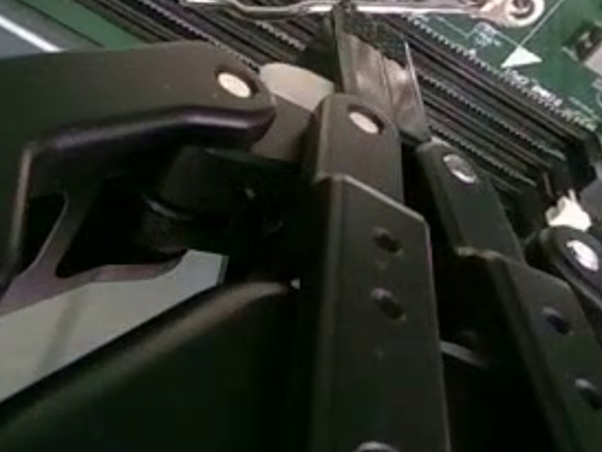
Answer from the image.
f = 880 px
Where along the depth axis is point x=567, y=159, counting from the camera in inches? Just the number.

8.0

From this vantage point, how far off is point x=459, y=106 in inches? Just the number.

7.9

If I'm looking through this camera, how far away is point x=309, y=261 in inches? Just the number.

3.6

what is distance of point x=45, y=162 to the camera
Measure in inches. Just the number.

3.4

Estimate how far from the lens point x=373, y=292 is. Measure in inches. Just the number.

3.4

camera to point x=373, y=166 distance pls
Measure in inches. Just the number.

4.5

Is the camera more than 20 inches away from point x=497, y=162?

no

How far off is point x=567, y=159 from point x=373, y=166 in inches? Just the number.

4.1

